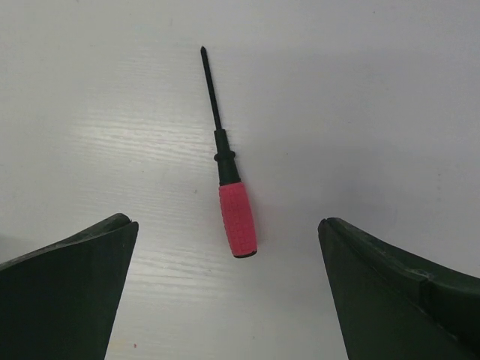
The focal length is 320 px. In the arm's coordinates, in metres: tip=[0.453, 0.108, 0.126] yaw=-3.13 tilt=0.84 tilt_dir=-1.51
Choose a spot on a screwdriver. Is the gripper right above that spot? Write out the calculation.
Screwdriver: at (232, 193)
Where the gripper would land: (233, 199)
Error right in the image ≈ 0.000 m
Error up in the image ≈ 0.005 m
Image right, in the arm's axes = (cos(yaw), sin(yaw)) = (cos(-3.13), sin(-3.13)) = (-1.000, -0.012)
Image up, in the arm's axes = (-sin(yaw), cos(yaw)) = (0.012, -1.000)
Move = error right * image right + error up * image up = 0.000 * (-1.000, -0.012) + 0.005 * (0.012, -1.000) = (0.000, -0.005) m
Goal = tip + move = (0.453, 0.108) + (0.000, -0.005) = (0.453, 0.103) m
Length of the move = sqrt(0.000^2 + (-0.005)^2) = 0.005 m
Lined up (within 0.02 m)? 0.005 < 0.02, so yes
